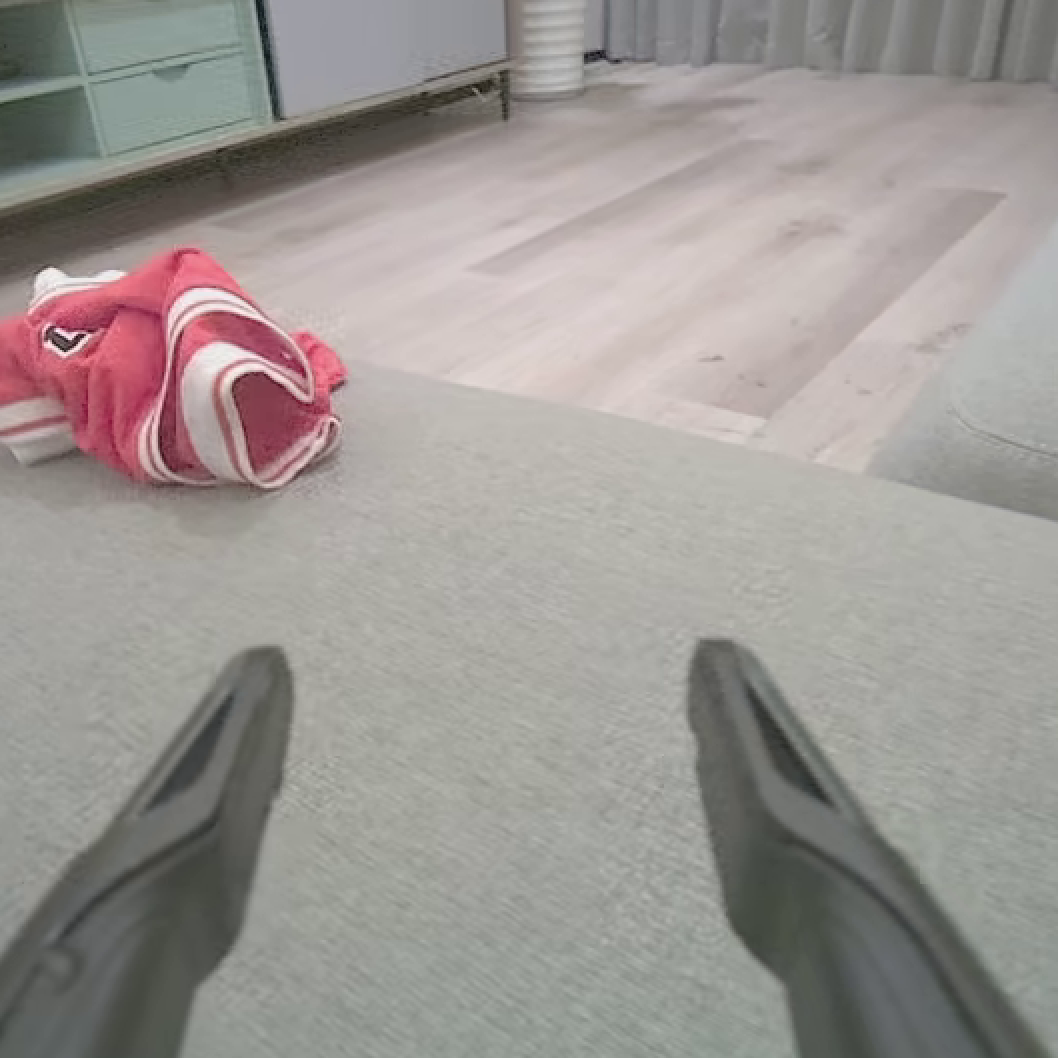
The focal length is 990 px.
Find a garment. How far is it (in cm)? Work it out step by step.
Location: (155, 369)
Edges: (136, 482), (145, 262)
Apparent span = sqrt((145 - 136)**2 + (482 - 262)**2) = 220 px
Real span ~ 9.2 cm
Distance = focal length * real span / apparent span = 990 * 9.2 / 220 = 41.4 cm
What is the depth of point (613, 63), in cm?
380.4
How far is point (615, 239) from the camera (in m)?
1.911
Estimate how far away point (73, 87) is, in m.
1.906
